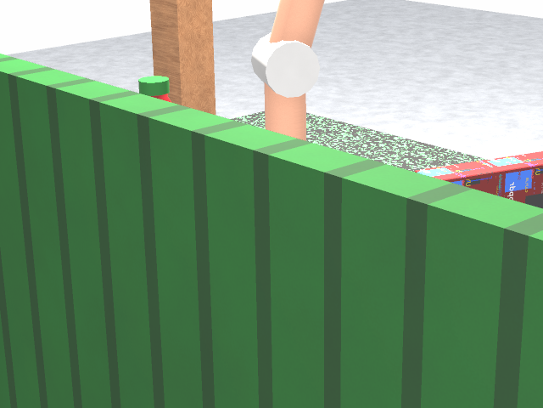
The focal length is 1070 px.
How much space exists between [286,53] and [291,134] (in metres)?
0.094

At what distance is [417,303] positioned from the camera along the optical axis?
1.027 ft

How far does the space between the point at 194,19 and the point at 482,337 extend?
8.896 ft

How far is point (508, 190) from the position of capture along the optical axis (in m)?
1.022

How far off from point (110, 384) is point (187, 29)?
8.293ft

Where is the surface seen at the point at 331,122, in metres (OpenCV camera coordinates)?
(0.085, -0.115, 1.523)

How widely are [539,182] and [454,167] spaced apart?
0.277 feet

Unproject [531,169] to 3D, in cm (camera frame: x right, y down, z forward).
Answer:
(24.8, -3.3, 102.5)

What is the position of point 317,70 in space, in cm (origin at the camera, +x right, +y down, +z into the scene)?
(5.0, -14.5, 115.9)

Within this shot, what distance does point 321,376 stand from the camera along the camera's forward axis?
1.165ft

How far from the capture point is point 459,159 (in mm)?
1345

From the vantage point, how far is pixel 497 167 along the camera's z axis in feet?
3.355

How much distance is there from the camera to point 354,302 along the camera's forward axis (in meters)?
0.334

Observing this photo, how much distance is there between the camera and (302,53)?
1.149 metres

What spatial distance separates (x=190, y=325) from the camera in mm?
409

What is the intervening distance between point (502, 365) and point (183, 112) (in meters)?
0.167

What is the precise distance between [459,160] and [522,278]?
1076mm

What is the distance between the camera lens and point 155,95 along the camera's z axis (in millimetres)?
1038
